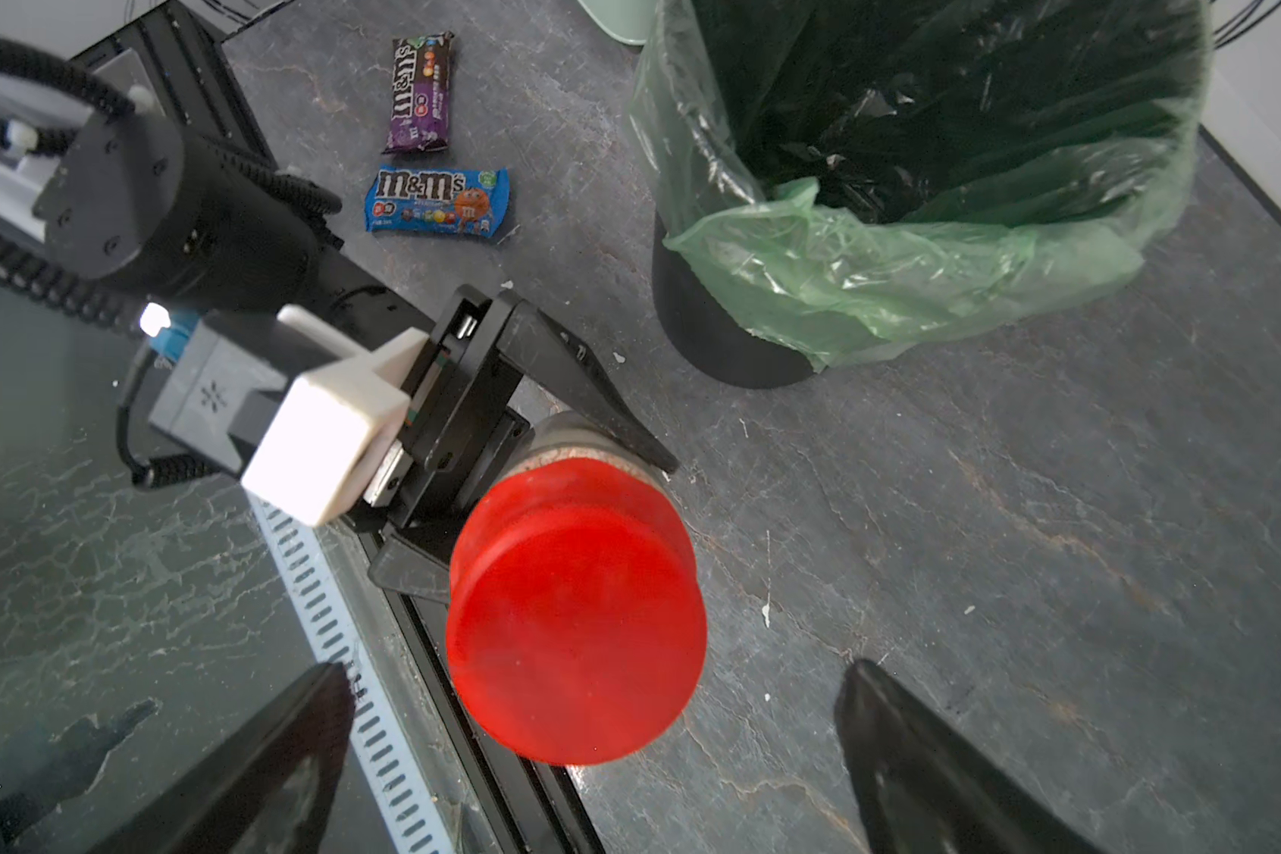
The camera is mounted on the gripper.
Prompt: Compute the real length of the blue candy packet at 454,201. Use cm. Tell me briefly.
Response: 13.0cm.

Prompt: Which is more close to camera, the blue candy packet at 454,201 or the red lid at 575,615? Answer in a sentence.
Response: Pretty sure it's the red lid.

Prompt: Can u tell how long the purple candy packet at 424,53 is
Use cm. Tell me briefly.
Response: 10.8cm or so.

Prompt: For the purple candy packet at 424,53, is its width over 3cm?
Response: yes

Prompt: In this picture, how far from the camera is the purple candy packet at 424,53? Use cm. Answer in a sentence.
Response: The camera is 47.3cm from the purple candy packet at 424,53.

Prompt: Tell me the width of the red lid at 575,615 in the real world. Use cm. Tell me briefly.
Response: Approximately 6.0cm.

